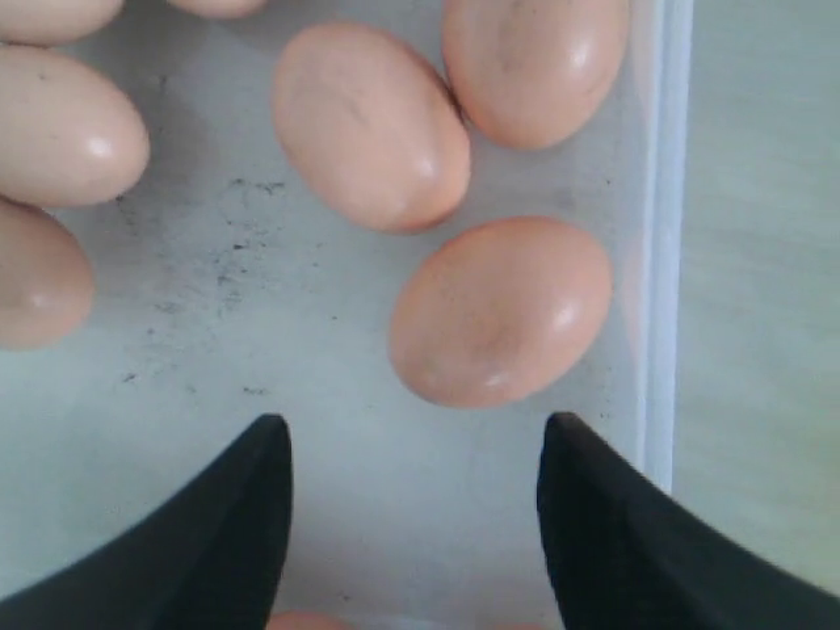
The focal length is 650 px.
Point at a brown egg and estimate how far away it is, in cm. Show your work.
Location: (505, 307)
Opposite edges: (394, 365), (606, 258)
Apparent size = sqrt((606 - 394)^2 + (365 - 258)^2) = 237 px
Real size ≈ 5.3 cm
Depth = focal length * real size / apparent size = 650 * 5.3 / 237 = 14.5 cm
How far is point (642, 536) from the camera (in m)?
0.079
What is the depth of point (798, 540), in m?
0.169
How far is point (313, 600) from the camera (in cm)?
20.5
